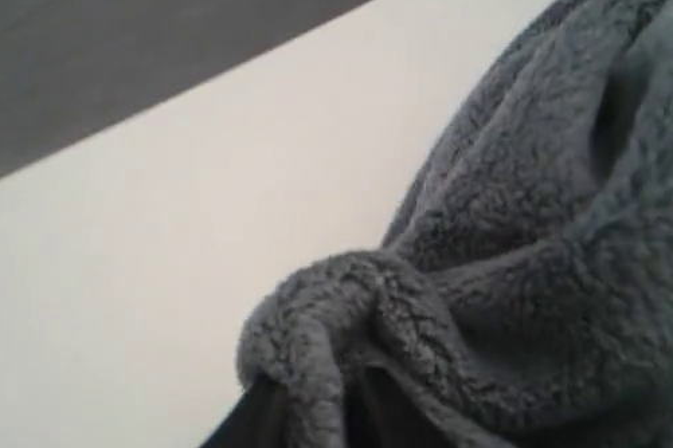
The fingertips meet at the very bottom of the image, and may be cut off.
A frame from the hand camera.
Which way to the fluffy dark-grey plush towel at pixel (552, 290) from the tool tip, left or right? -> right
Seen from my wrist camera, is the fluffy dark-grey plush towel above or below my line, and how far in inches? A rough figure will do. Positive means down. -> -1
